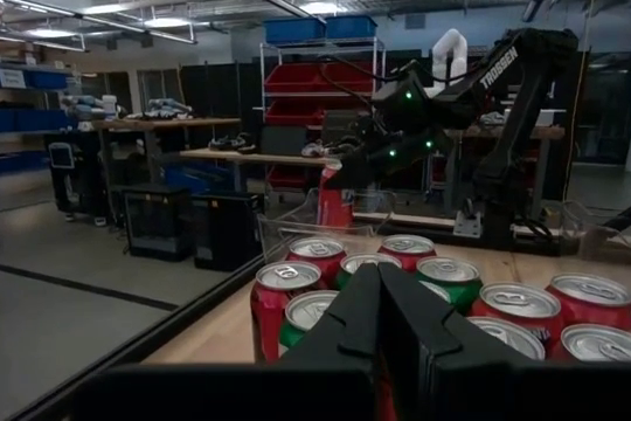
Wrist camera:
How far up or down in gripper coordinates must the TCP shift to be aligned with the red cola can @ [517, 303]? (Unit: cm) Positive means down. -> 9.7
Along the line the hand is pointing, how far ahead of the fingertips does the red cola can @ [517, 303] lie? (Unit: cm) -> 13.6
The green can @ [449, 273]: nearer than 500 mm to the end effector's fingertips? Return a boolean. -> True
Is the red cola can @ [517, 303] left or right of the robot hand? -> right
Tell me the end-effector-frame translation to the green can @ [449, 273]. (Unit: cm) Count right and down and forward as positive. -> 8.2, 10.1, 18.8
